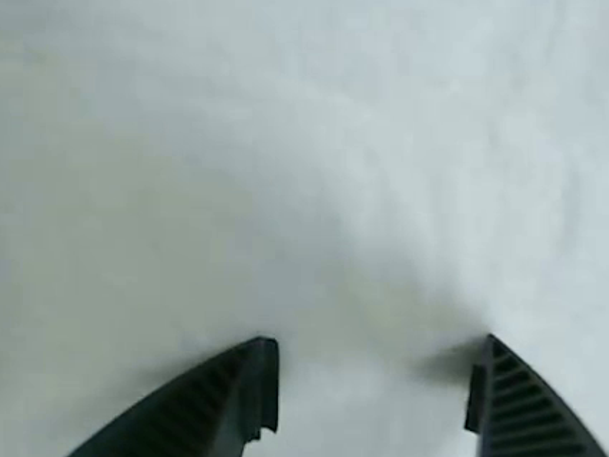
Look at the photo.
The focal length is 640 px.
The range from the camera to the point at x=211, y=318 is 119 millimetres.
The 3D distance between the point at x=211, y=318 and the point at x=264, y=20 comes to 53 millimetres.
Seen from the camera, the point at x=264, y=20 lies at a depth of 109 millimetres.
